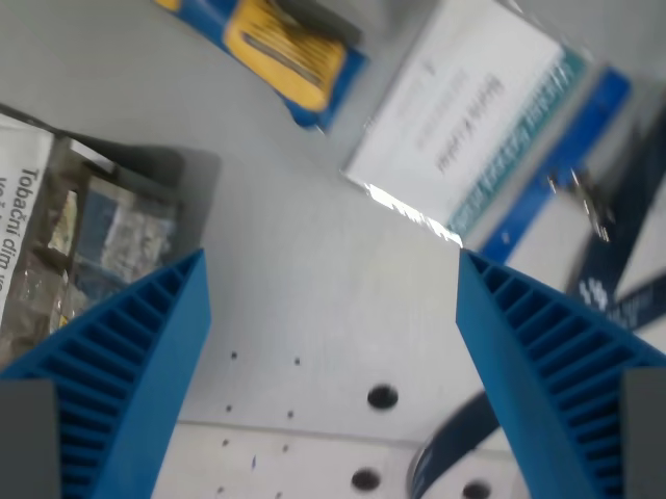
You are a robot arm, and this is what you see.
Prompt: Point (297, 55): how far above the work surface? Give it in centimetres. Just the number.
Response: 3.0

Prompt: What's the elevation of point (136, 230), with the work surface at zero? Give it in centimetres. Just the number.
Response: 3.0

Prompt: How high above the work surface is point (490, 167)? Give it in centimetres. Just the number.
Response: 0.0

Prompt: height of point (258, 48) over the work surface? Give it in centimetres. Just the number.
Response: 3.1

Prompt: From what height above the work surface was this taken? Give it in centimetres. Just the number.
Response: 30.4

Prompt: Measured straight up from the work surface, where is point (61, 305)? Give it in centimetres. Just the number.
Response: 2.3

